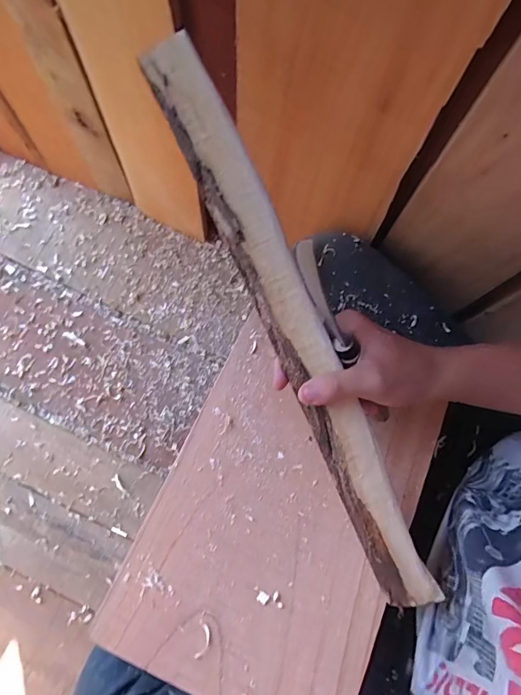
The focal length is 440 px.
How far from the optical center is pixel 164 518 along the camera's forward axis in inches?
14.13

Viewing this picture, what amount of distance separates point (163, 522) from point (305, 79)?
0.373 m

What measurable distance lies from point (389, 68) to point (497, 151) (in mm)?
101

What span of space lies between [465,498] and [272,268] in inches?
10.10

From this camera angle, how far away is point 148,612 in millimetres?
338

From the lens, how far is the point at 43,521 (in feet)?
1.871

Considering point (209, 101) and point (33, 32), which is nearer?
point (209, 101)

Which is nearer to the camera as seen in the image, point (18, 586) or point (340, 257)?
point (340, 257)

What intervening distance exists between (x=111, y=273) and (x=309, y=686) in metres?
0.554

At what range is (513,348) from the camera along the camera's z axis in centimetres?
33.7

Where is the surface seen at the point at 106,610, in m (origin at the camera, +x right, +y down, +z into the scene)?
(-0.119, 0.203, 0.336)

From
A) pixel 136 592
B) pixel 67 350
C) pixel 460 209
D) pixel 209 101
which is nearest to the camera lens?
pixel 209 101

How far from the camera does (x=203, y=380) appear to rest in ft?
2.051

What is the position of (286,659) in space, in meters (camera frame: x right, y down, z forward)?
(0.020, 0.240, 0.334)

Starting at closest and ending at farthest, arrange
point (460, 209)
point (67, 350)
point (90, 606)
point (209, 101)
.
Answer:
1. point (209, 101)
2. point (460, 209)
3. point (90, 606)
4. point (67, 350)

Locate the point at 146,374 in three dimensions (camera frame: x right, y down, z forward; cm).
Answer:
(-16.3, 3.9, 62.5)

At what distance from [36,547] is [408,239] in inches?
23.23

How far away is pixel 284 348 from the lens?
1.042 ft

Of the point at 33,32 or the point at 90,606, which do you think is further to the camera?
the point at 90,606

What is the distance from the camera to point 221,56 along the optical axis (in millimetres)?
372

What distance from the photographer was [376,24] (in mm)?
279

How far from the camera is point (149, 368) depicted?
627 mm

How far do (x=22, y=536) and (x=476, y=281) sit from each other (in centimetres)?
63.6
